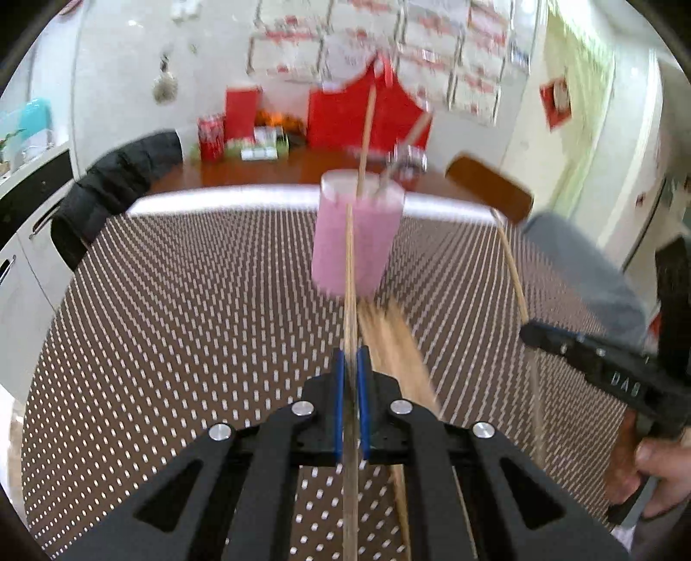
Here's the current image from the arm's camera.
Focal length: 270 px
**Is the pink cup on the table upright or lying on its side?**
The pink cup is standing upright.

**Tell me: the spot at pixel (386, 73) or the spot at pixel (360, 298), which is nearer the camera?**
spot at pixel (360, 298)

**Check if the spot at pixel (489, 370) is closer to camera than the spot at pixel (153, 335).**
No

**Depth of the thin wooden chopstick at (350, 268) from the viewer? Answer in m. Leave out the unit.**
0.153

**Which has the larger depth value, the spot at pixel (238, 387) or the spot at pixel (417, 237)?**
spot at pixel (417, 237)

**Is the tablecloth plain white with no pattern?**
No, it's dark with white dots.

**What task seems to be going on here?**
Picking up wooden sticks, likely to put in the cup

